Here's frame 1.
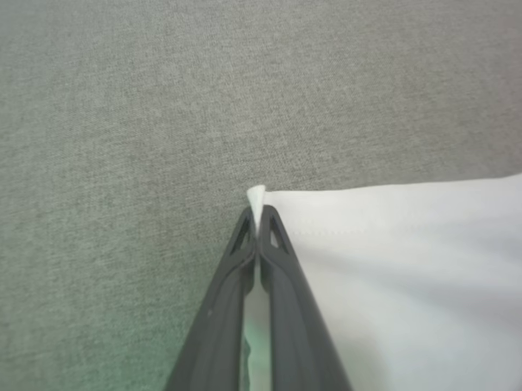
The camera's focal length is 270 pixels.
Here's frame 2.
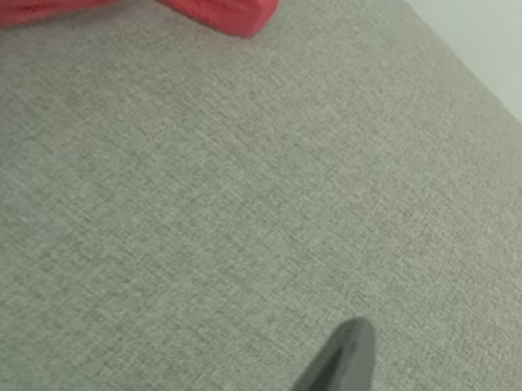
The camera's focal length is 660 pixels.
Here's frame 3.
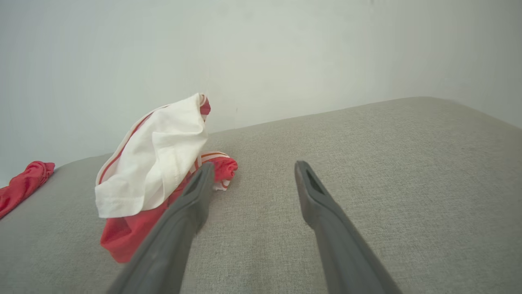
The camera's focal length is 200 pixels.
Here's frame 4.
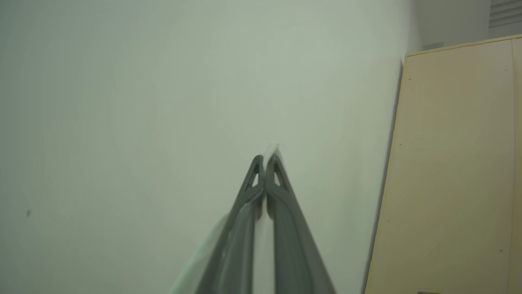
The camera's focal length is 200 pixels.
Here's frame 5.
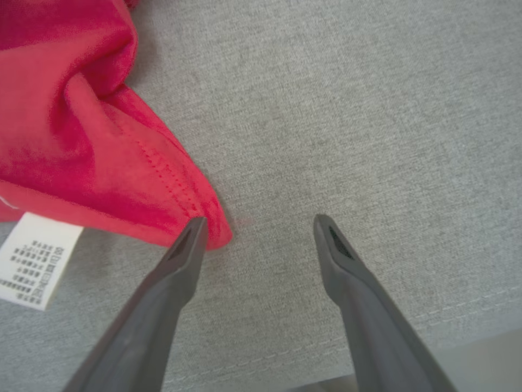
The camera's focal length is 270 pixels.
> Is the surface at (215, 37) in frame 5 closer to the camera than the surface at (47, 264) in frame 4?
Yes
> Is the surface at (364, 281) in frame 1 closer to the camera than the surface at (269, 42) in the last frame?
Yes
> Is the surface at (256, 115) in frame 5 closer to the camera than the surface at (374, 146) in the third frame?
Yes
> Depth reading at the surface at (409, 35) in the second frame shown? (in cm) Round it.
40 cm
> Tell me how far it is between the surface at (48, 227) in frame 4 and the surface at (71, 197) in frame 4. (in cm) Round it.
4 cm
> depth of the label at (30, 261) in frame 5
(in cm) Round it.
10 cm
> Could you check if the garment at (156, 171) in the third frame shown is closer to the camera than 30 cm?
Yes
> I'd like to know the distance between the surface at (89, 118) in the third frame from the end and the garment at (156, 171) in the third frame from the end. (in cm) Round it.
70 cm
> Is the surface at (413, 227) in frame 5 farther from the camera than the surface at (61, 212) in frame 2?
No
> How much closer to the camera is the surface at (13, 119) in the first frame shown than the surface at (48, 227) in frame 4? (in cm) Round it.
11 cm
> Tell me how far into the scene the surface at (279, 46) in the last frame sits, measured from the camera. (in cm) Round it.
13 cm
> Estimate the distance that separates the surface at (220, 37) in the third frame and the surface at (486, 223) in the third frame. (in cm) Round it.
61 cm
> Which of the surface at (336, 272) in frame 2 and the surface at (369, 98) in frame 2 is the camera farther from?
The surface at (369, 98) in frame 2
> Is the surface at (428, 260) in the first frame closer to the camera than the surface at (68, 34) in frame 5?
Yes
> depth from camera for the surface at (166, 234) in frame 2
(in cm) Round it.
21 cm
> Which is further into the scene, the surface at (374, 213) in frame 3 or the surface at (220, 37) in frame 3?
The surface at (220, 37) in frame 3
